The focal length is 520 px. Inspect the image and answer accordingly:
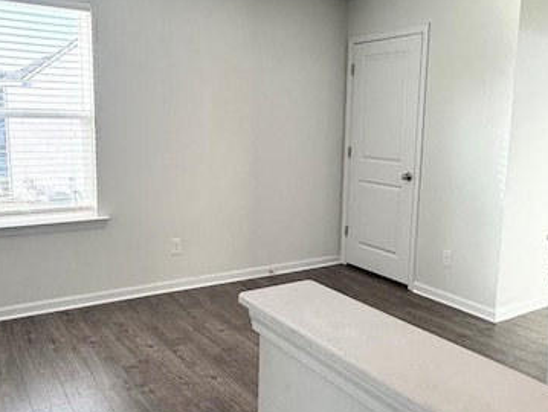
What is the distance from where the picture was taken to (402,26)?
4.14 m

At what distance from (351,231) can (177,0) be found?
2.49m

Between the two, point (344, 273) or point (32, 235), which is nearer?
point (32, 235)

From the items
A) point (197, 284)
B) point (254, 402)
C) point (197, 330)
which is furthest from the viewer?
point (197, 284)

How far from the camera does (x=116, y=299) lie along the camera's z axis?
392 centimetres

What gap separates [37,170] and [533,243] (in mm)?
3549

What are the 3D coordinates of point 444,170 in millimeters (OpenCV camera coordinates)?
(1304, -274, 3896)

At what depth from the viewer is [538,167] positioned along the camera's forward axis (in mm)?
3672

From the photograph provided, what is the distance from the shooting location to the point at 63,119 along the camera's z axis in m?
3.58

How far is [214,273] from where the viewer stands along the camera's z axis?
4.34m

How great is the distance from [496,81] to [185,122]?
7.46 feet

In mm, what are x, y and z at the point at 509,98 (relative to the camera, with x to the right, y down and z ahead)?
(1587, -726, 3425)

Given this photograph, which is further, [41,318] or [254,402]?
[41,318]

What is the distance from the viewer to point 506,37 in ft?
11.1

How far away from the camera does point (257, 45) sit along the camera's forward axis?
167 inches

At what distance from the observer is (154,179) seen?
3944 mm

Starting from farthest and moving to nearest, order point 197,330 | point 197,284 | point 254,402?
point 197,284 > point 197,330 > point 254,402

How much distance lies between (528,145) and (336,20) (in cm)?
205

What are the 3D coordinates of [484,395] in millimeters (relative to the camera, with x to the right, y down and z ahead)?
(311, 280, 755)

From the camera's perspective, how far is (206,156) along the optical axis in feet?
13.6

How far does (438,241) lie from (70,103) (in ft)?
9.38

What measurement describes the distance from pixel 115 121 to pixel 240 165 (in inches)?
41.9

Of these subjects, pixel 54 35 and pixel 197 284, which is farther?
pixel 197 284
